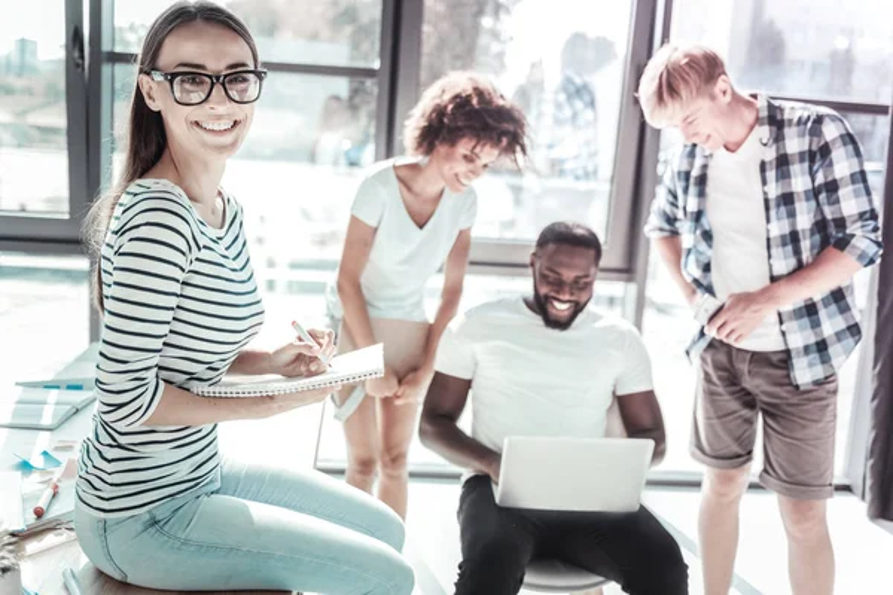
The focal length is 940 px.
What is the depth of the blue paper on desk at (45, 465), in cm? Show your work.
Opposite edges: (15, 468), (60, 459)
Actual size across the view ≈ 10.0 cm
Size in the image = √((60 - 15)² + (468 - 459)²) = 46 px
Distance = focal length · actual size / size in the image = 940 · 10.0 / 46 = 204.3 cm
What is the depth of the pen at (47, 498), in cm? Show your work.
Opposite edges: (57, 480), (35, 518)
Actual size across the view ≈ 8.5 cm
Size in the image = √((57 - 35)² + (518 - 480)²) = 44 px
Distance = focal length · actual size / size in the image = 940 · 8.5 / 44 = 181.6 cm
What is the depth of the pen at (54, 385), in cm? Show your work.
Opposite edges: (15, 384), (93, 384)
Actual size across the view ≈ 21.8 cm
Size in the image = 93 - 15 = 78 px
Distance = focal length · actual size / size in the image = 940 · 21.8 / 78 = 262.7 cm
